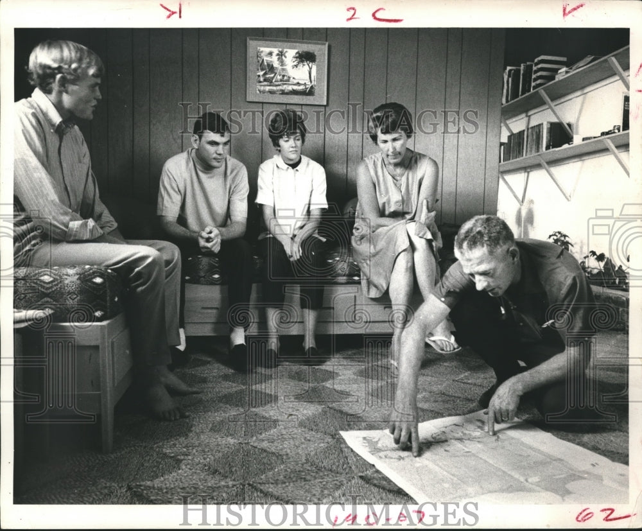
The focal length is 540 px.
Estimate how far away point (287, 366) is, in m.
1.935
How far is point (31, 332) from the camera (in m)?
1.779
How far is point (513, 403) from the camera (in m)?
1.874
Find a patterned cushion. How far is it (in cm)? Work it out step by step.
Pixel: (70, 292)
Edge pixels: (13, 287), (122, 296)
Apparent size = sqrt((122 - 13)^2 + (296 - 287)^2) = 109 px
Physical size: about 36.0 cm
Depth = focal length * physical size / apparent size = 540 * 36.0 / 109 = 178.3 cm
